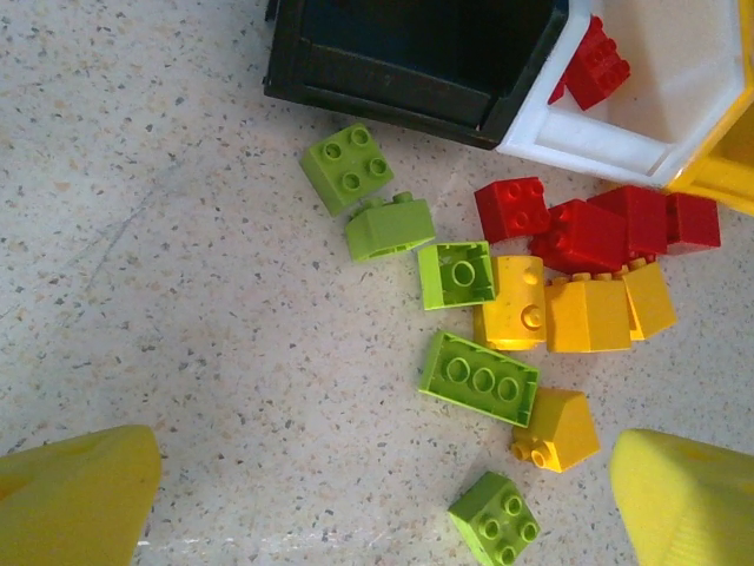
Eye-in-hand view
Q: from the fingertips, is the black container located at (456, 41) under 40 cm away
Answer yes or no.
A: yes
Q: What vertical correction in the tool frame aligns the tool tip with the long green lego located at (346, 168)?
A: 2.3 cm up
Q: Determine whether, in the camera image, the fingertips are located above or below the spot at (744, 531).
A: above
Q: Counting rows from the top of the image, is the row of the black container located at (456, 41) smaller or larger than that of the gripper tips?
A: smaller
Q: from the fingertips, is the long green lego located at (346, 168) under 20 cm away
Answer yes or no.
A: yes
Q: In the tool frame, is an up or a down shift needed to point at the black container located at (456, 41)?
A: up
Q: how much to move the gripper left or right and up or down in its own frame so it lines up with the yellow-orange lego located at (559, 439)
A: 8.7 cm to the right and 9.8 cm down
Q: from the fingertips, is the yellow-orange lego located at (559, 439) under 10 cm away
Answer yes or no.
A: no
